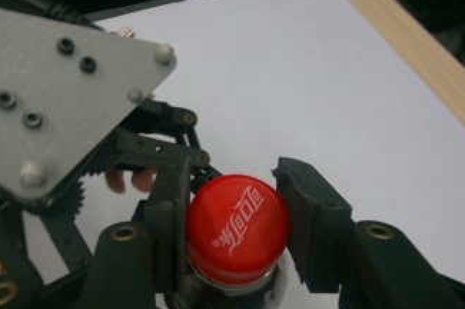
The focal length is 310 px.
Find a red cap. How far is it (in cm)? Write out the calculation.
Pixel: (238, 218)
Edge pixels: (238, 175), (238, 283)
Size in pixels = 283 - 175 = 108 px
Actual size ≈ 3.6 cm
Depth = focal length * actual size / size in pixels = 310 * 3.6 / 108 = 10.3 cm
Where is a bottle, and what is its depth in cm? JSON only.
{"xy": [226, 298], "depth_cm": 12.0}
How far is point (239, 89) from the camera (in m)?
0.381
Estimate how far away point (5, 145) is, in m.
0.064
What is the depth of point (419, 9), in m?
1.326
